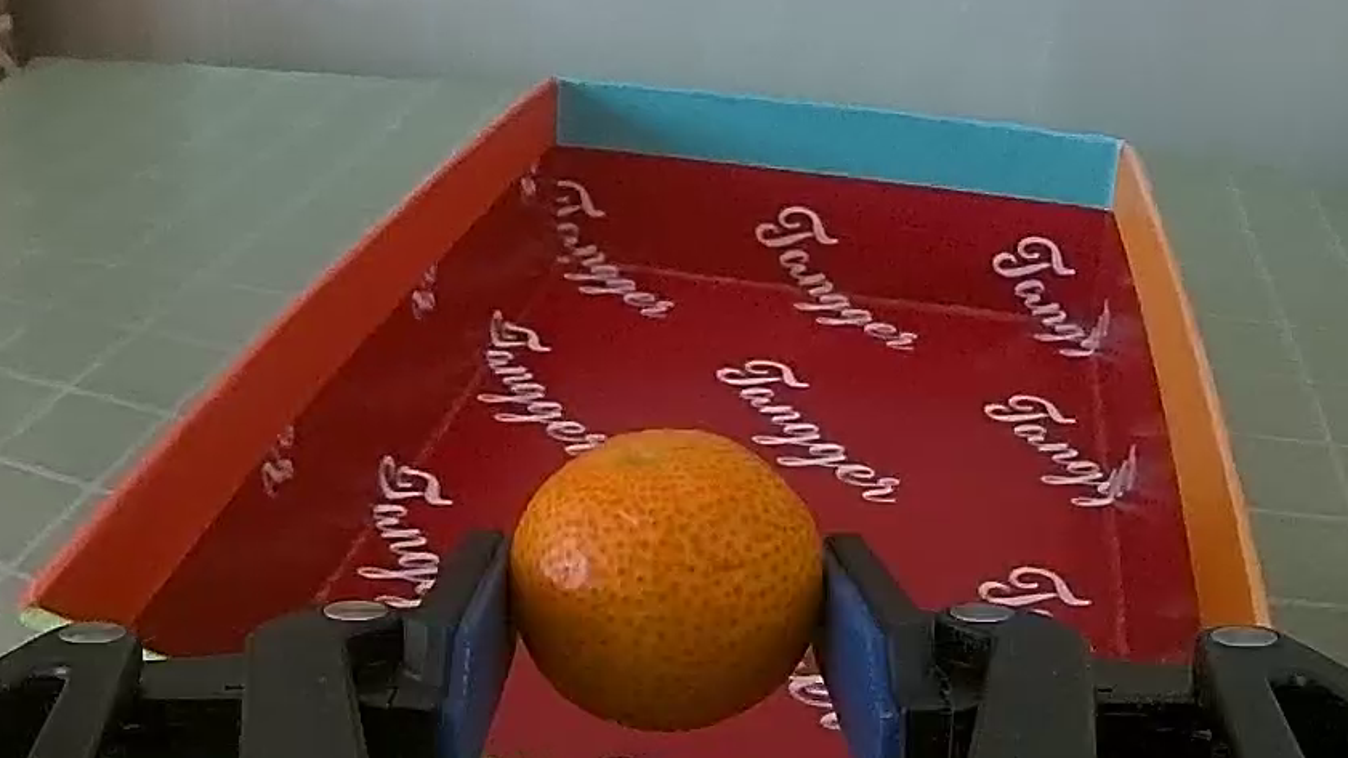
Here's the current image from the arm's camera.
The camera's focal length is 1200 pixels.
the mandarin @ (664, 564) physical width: 33mm.
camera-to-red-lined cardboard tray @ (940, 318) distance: 333mm.
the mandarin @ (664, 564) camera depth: 119mm.
